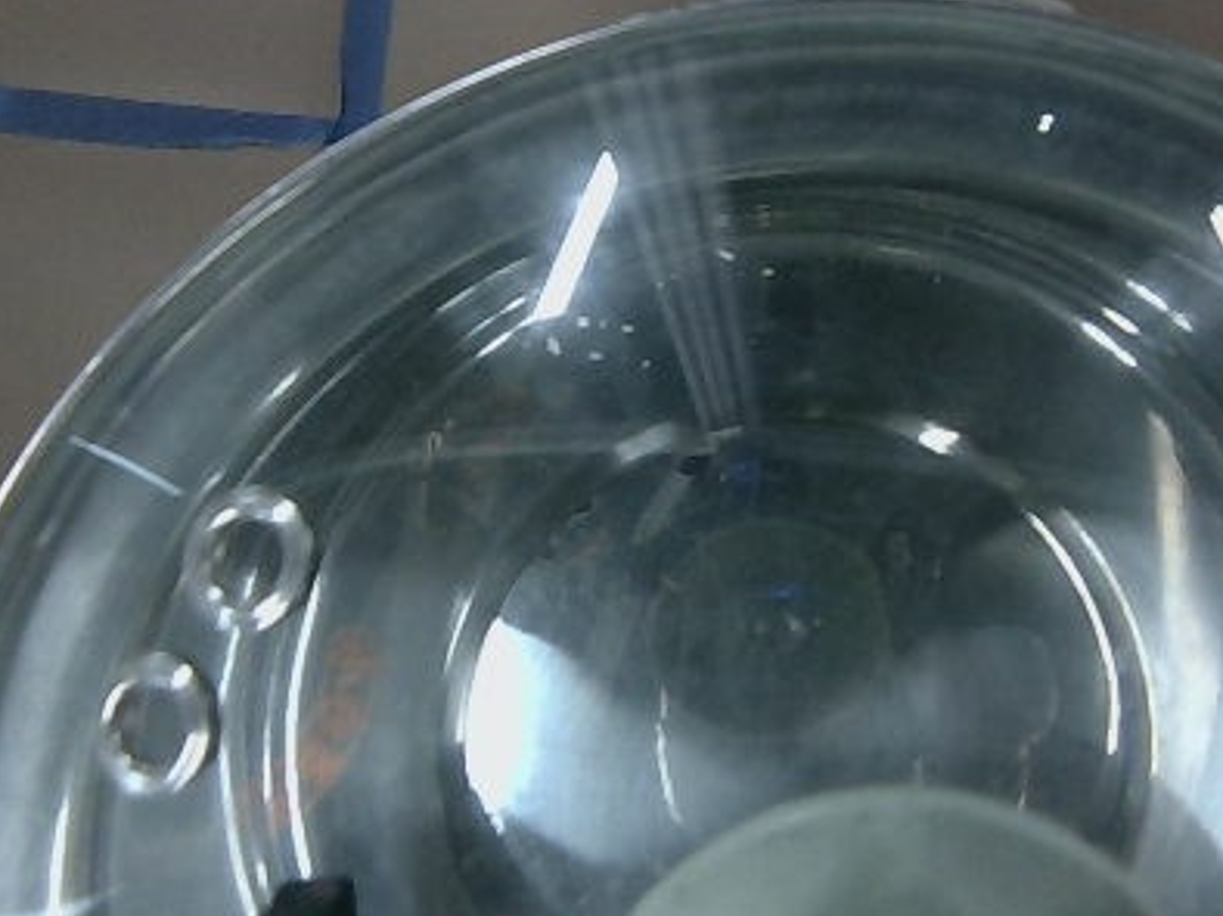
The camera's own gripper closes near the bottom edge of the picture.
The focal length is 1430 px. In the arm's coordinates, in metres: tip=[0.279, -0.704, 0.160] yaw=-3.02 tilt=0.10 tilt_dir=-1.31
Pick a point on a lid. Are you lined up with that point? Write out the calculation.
Lid: at (920, 417)
Where the gripper would land: (786, 911)
Gap right in the image ≈ 0.033 m
Gap up in the image ≈ 0.052 m
Image right, in the arm's axes = (cos(yaw), sin(yaw)) = (cos(-3.02), sin(-3.02)) = (-0.993, -0.121)
Image up, in the arm's axes = (-sin(yaw), cos(yaw)) = (0.121, -0.993)
Move = gap right * image right + gap up * image up = 0.033 * (-0.993, -0.121) + 0.052 * (0.121, -0.993) = (-0.026, -0.056) m
Goal = tip + move = (0.279, -0.704) + (-0.026, -0.056) = (0.253, -0.760) m
Distance to move = sqrt((-0.026)^2 + (-0.056)^2) = 0.062 m
Lined up (within 0.02 m)? 0.062 >= 0.02, so no
